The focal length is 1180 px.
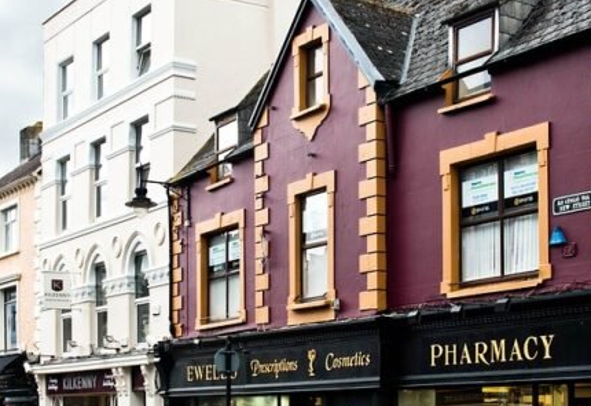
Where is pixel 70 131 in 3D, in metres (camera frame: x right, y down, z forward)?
(-6.30, -2.00, 33.18)

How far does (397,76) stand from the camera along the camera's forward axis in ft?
68.9

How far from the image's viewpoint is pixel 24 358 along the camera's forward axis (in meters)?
34.9

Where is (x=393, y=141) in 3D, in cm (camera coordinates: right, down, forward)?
(173, -109, 2065)

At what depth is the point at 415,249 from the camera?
19.9m

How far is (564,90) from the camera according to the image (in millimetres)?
17476

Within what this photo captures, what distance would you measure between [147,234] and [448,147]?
11.1 meters

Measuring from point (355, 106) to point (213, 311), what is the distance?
6.84m

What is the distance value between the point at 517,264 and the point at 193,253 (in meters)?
10.5

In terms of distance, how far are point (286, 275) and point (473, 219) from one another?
17.0 feet

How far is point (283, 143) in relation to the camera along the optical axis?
2329 centimetres

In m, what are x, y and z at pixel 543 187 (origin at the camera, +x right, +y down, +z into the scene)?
(3.70, -0.22, 17.44)

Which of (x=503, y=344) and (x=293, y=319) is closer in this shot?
(x=503, y=344)

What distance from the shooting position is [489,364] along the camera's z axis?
58.5 ft

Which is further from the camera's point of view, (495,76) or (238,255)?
(238,255)

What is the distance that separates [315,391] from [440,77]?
6.13 meters

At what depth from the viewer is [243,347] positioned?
23.9m

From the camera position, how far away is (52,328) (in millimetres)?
33039

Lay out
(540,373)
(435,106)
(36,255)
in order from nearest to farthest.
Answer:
(540,373) → (435,106) → (36,255)

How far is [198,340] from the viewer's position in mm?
25432

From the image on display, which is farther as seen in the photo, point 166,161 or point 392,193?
point 166,161

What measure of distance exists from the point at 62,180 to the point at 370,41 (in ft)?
49.3

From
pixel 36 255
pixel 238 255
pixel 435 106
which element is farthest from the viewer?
pixel 36 255
